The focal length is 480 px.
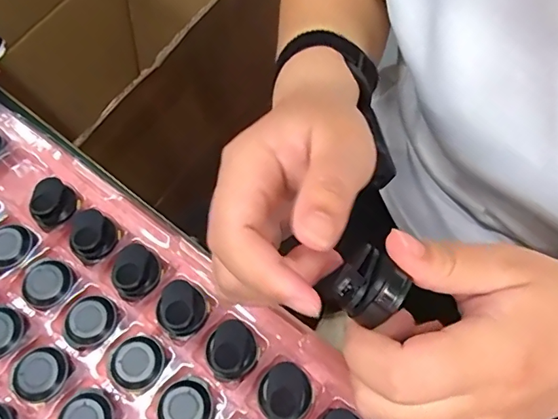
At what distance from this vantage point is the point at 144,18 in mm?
913

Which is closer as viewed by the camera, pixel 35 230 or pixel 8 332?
pixel 8 332

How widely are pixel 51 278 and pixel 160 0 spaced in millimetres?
724

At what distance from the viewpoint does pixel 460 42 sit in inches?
10.07

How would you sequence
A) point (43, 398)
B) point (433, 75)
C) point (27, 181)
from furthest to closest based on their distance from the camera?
point (27, 181) → point (433, 75) → point (43, 398)

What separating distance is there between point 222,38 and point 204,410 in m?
0.503

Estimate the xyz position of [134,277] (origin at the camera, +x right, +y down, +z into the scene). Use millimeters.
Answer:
(-83, 39, 274)

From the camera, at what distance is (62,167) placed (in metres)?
0.323

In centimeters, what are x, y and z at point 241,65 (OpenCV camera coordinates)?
(-5.4, -20.8, 69.4)

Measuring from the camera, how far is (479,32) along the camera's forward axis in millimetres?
243

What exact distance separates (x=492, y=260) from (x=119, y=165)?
469 millimetres

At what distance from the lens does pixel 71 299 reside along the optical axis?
0.278m

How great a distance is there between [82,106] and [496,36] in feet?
3.137

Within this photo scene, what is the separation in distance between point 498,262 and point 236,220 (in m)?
0.103

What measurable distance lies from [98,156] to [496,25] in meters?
0.421

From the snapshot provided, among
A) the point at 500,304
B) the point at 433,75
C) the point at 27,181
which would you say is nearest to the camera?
the point at 500,304

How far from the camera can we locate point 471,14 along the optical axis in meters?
0.244

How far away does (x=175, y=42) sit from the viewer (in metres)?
0.535

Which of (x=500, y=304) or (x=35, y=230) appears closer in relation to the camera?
(x=500, y=304)

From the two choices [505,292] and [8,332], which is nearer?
[505,292]

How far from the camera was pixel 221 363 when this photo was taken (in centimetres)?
25.1

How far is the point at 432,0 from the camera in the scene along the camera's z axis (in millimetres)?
264

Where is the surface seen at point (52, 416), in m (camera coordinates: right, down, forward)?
(-0.118, 0.108, 0.250)
